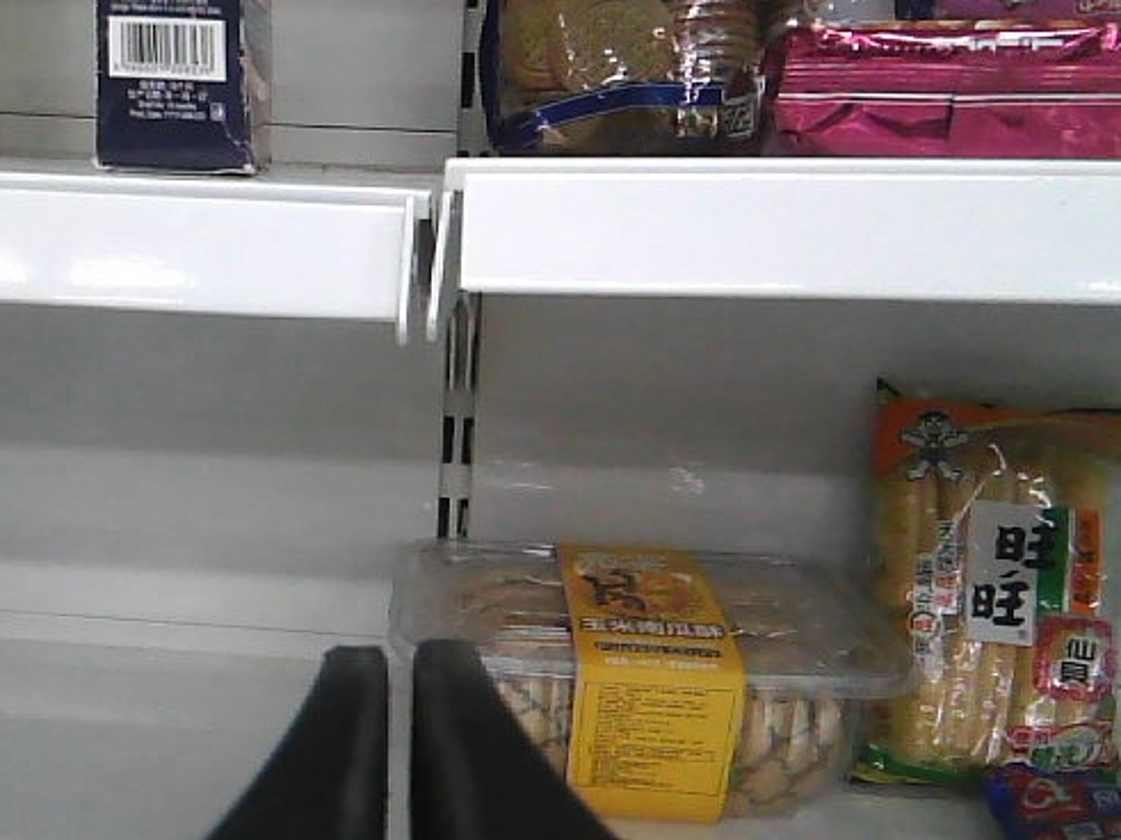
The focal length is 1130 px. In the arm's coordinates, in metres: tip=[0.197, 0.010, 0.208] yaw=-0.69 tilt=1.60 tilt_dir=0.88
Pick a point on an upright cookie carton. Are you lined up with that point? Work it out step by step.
Upright cookie carton: pixel (183, 51)
Going straight down, the gripper lands: below the image
Gap right in the image ~ -0.056 m
Gap up in the image ~ 0.218 m
Image right, in the arm's axes = (cos(yaw), sin(yaw)) = (cos(-0.69), sin(-0.69)) = (0.771, -0.637)
Image up, in the arm's axes = (-sin(yaw), cos(yaw)) = (0.637, 0.771)
Move = gap right * image right + gap up * image up = -0.056 * (0.771, -0.637) + 0.218 * (0.637, 0.771) = (0.096, 0.204) m
New position = tip + move = (0.197, 0.010) + (0.096, 0.204) = (0.293, 0.214) m
Distance to move = sqrt(0.096**2 + 0.204**2) = 0.225 m
Lined up (within 0.02 m)? 0.225 >= 0.02, so no
